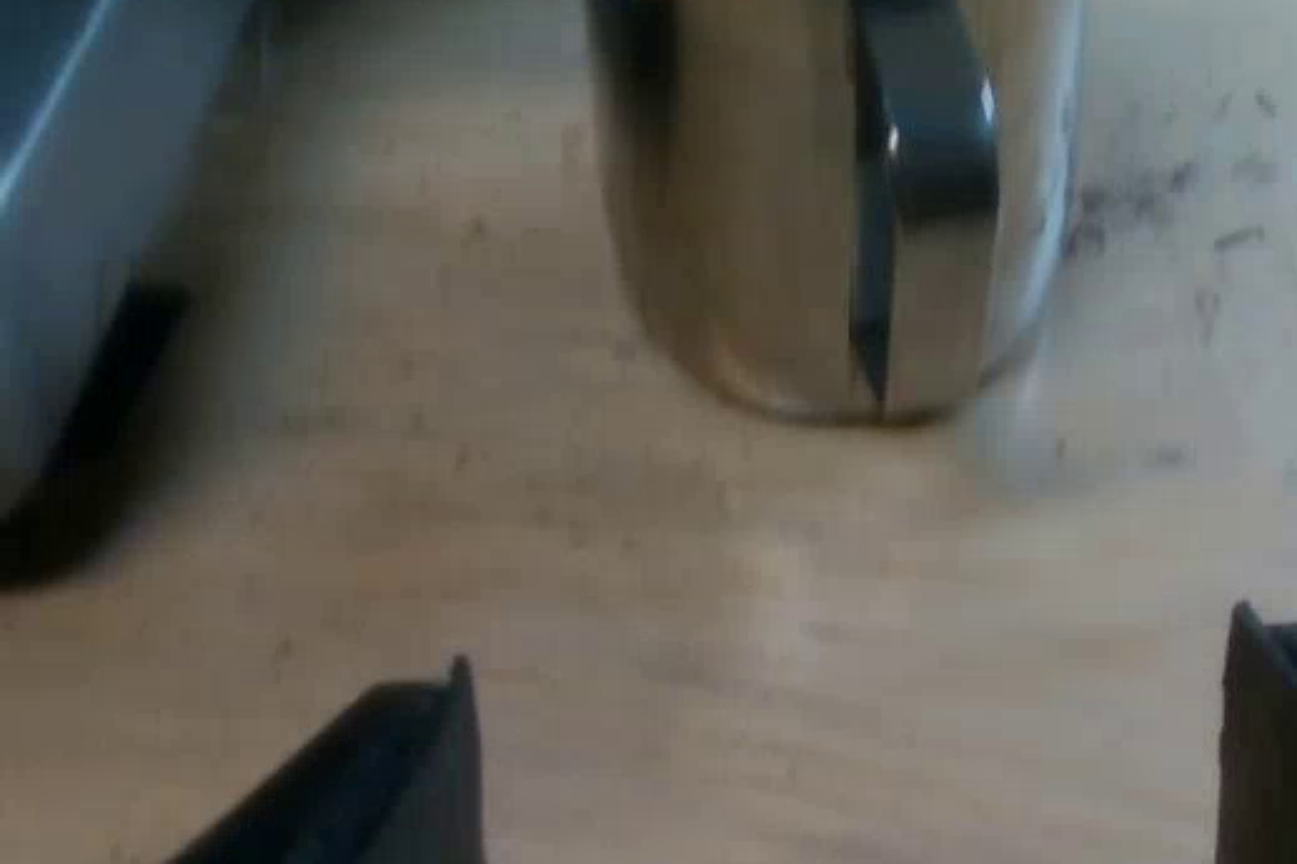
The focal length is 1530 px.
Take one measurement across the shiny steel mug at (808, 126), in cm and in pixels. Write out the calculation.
Real span ≈ 7.2 cm
Edges: (602, 126), (1075, 126)
Span in the image = 1075 - 602 = 473 px
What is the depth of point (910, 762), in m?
0.218
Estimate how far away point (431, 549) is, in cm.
24.3
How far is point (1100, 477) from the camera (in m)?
0.248
